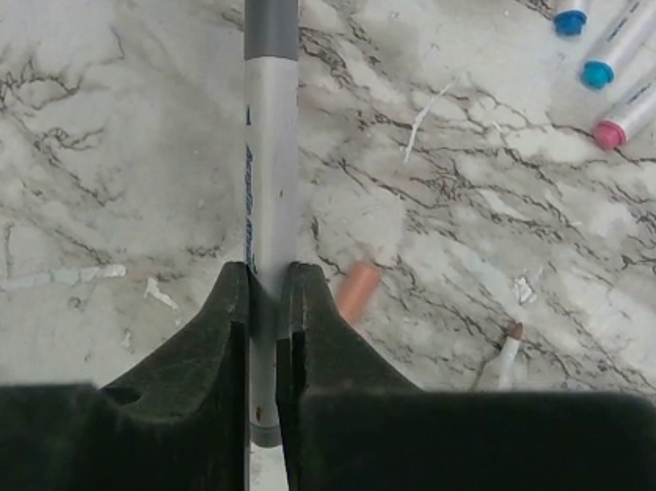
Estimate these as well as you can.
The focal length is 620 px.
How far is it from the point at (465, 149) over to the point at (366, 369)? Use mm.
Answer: My estimate is 195 millimeters.
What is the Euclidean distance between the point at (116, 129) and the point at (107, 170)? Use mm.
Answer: It comes to 19 millimeters.
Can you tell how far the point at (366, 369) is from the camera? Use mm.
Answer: About 85 millimeters from the camera.
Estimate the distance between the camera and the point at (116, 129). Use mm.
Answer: Roughly 280 millimeters.
